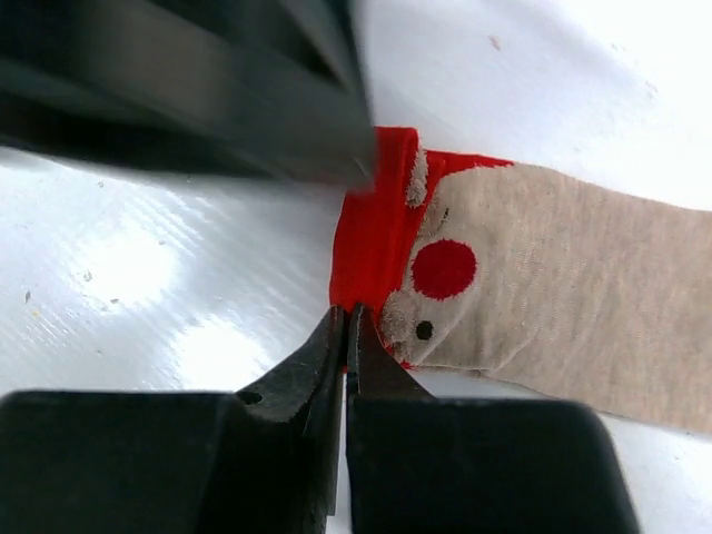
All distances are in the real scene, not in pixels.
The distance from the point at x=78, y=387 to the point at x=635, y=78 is 0.246 m.
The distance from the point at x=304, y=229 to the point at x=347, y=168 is 0.067 m.
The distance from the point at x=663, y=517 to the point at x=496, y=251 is 0.112 m.
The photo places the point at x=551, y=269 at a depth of 0.161 m.
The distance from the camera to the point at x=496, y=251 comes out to 0.159 m.
